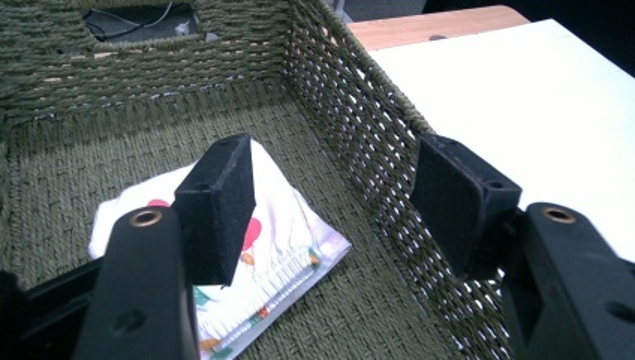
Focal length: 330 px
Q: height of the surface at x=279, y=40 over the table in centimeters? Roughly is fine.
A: about 6cm
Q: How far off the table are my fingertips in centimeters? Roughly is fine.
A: about 16cm
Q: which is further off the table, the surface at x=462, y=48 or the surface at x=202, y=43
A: the surface at x=202, y=43
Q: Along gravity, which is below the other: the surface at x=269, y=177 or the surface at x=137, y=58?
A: the surface at x=269, y=177
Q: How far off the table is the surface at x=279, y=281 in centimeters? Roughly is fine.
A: about 4cm
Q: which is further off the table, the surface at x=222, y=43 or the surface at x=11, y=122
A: the surface at x=222, y=43
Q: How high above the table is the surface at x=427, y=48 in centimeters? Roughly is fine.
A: about 0cm
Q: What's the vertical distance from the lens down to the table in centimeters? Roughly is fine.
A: about 25cm
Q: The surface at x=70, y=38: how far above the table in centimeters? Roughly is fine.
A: about 8cm
